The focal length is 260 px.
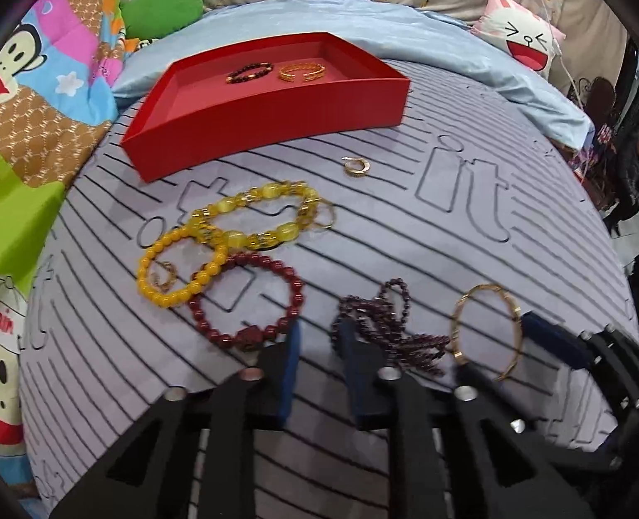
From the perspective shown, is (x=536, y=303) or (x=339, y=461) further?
(x=536, y=303)

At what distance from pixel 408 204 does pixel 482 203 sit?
0.066 meters

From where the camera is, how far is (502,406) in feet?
0.243

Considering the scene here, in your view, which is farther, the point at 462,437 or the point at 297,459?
the point at 297,459

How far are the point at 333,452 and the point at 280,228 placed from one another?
0.405ft

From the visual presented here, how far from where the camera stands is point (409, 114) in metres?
0.221

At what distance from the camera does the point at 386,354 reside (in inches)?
4.58

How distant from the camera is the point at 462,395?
0.210 feet

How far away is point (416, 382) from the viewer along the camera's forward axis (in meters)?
0.071

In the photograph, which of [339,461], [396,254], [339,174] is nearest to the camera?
[339,461]

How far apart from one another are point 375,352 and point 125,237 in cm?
18.6

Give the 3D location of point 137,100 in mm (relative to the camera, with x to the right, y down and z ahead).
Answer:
(-310, -272, 290)

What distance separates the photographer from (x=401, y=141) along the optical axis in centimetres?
19.6

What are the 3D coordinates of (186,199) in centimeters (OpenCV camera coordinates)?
(-9.8, -4.4, 16.7)

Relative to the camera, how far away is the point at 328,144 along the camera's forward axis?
191 mm

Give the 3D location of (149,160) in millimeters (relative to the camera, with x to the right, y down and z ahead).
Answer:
(-134, -79, 159)

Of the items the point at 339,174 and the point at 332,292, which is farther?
the point at 339,174

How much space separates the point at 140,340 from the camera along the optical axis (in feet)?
0.392

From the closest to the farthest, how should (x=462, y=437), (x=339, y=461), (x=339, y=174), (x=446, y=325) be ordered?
(x=462, y=437), (x=339, y=461), (x=446, y=325), (x=339, y=174)

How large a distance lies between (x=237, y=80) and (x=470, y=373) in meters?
0.383

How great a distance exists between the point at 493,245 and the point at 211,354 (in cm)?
18.9

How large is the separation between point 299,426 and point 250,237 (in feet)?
0.346

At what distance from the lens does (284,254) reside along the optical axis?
146mm
